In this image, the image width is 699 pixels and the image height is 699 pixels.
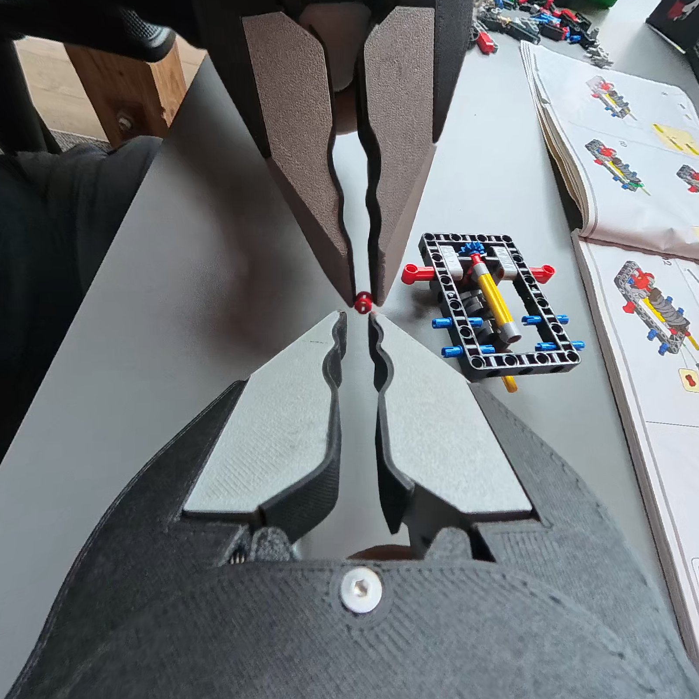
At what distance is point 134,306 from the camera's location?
17.2 cm

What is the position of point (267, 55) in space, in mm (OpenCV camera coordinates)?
(-27, -98, 117)

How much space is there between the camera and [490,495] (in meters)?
0.066

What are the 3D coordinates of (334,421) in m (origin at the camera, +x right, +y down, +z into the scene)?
(-0.004, 0.017, 0.084)

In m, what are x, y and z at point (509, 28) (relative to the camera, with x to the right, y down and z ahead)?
(0.166, -0.331, 0.356)

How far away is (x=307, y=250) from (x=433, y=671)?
0.191m

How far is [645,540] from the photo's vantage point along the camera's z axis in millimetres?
165

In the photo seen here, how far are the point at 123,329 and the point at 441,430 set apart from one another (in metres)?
0.155

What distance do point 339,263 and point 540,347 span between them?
10.2cm

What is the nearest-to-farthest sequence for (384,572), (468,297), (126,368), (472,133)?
(384,572)
(126,368)
(468,297)
(472,133)

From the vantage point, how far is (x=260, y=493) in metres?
0.067

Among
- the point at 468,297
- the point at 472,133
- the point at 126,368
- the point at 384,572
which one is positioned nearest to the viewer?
the point at 384,572

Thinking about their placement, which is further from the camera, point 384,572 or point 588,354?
point 588,354

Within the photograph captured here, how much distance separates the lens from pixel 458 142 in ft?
0.885

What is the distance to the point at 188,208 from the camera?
0.661 feet

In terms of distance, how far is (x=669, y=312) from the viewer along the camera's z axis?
22.6cm

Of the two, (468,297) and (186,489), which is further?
(468,297)

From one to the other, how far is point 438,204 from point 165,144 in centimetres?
17.7

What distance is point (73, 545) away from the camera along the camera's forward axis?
0.428 ft

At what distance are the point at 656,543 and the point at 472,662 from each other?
0.624 feet

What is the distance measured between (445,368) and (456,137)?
0.814 feet

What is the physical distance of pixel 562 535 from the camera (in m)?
0.060

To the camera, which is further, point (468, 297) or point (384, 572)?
point (468, 297)
